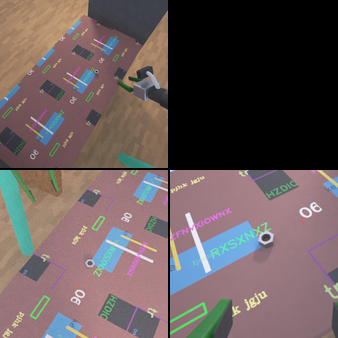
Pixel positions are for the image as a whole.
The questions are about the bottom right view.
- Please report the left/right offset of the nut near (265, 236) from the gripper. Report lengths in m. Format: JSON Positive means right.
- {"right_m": -0.034}
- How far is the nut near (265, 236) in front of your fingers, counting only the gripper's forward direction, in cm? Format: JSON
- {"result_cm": 24.0}
